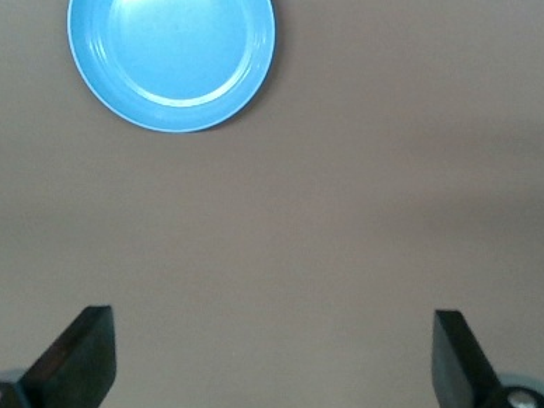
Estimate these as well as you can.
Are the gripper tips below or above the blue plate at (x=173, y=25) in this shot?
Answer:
below
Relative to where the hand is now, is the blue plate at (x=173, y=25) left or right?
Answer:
left
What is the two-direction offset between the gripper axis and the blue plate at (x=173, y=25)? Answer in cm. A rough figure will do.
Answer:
left 12 centimeters / up 11 centimeters
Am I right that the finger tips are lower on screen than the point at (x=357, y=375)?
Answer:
no
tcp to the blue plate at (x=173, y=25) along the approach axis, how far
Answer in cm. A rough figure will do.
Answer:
39 centimeters
